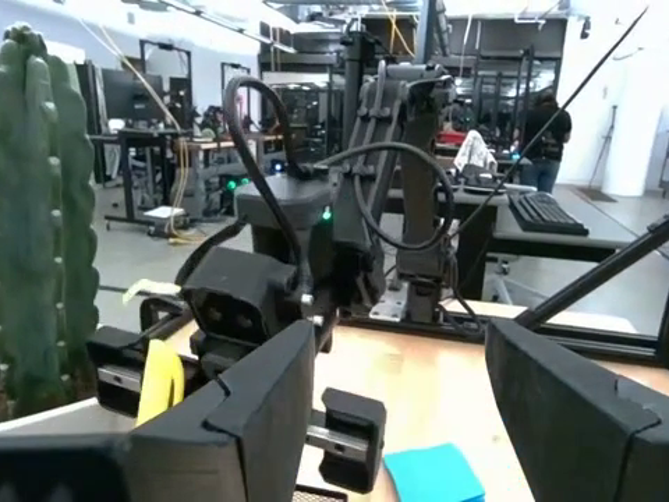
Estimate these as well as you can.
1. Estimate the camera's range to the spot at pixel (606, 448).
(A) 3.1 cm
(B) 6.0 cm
B
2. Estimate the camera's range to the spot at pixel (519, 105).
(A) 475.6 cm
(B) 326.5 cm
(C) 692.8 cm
A
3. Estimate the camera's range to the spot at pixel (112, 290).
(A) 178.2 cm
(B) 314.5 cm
B
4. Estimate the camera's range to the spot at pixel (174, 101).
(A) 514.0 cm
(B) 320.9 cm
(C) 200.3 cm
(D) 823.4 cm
A
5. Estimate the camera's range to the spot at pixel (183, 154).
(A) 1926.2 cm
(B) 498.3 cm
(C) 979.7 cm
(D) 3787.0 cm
B
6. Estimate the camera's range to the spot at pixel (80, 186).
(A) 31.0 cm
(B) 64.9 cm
A
